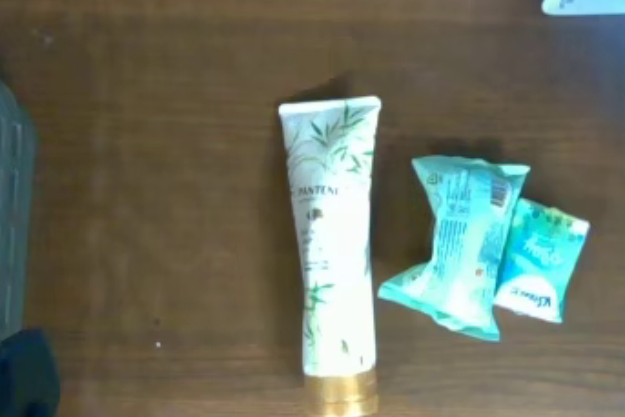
Give me the side offset to the tube at (x=328, y=128), measured from the fingertips. I need it in centimeters.
1.8 centimeters left to line up with the tube at (x=328, y=128).
From the wrist camera view, how far is the teal packet at (x=443, y=286) from the fingertips, in centimeters?
That's about 29.8 centimeters.
i need the depth for the tube at (x=328, y=128)
I need it in centimeters.
Somewhere near 41.3 centimeters.
